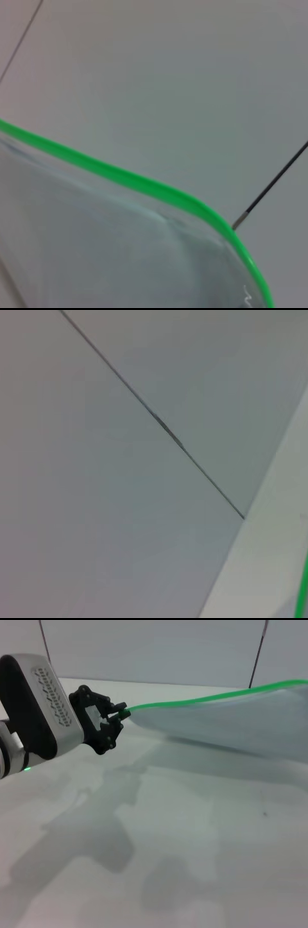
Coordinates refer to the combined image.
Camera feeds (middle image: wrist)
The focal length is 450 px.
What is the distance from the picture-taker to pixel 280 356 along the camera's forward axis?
58.5 cm

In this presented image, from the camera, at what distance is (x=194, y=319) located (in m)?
0.50

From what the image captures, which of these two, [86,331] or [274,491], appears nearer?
[86,331]

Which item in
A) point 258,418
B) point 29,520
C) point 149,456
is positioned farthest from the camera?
point 258,418

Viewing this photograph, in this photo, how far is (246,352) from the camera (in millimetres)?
546

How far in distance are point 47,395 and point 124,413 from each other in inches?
3.02

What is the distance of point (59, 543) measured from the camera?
1.230 ft

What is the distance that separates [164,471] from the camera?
0.45 m

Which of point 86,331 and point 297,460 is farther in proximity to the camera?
point 297,460

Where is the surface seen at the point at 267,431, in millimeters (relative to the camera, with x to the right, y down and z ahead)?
(140, -40, 556)

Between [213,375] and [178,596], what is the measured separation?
24.2cm

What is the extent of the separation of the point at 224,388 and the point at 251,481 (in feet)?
0.38

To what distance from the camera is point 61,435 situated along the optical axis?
38.7cm

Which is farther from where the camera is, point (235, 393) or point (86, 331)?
point (235, 393)

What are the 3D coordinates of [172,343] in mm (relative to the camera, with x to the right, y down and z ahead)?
(20, -126, 477)

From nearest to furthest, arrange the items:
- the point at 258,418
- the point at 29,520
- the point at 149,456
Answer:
the point at 29,520, the point at 149,456, the point at 258,418

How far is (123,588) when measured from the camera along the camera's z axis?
1.339 ft

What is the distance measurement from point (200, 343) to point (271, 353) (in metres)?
0.12

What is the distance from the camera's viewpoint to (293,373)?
1.967 feet

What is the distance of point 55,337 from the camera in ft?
1.29

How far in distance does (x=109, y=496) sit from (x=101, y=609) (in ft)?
0.32

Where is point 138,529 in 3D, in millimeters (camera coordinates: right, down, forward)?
(-15, 61, 425)
